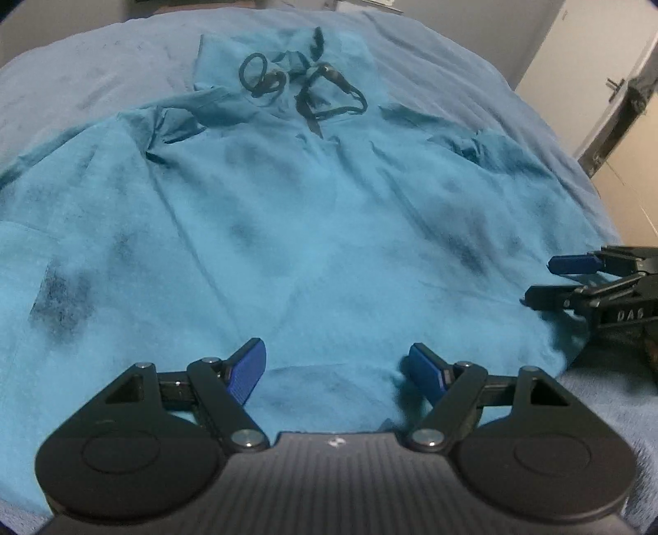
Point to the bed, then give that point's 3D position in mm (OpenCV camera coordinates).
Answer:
[449, 75], at (274, -477, 583)

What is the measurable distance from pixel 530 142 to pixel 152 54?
0.779 metres

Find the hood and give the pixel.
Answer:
[284, 49]

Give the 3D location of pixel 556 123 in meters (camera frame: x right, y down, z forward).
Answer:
(1.853, -1.282, 1.842)

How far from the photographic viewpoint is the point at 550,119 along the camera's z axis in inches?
74.16

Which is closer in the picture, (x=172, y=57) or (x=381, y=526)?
(x=381, y=526)

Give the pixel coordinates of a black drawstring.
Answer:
(308, 85)

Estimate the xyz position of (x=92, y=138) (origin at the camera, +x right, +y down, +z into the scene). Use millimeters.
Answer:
(-269, -156, 243)

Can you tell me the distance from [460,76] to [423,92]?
24.4 centimetres

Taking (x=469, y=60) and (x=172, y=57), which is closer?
(x=172, y=57)

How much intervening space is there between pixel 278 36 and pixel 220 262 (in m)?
0.460

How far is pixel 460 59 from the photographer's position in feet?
2.126

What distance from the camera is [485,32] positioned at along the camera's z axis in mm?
1605

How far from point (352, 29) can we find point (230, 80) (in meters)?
0.529

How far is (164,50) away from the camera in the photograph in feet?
1.304

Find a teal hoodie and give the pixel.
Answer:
(312, 230)

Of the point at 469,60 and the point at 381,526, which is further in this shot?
the point at 469,60

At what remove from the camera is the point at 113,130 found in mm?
250

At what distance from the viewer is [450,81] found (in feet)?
1.867

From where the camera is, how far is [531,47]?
1740mm

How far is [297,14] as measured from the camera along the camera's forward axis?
0.649 metres
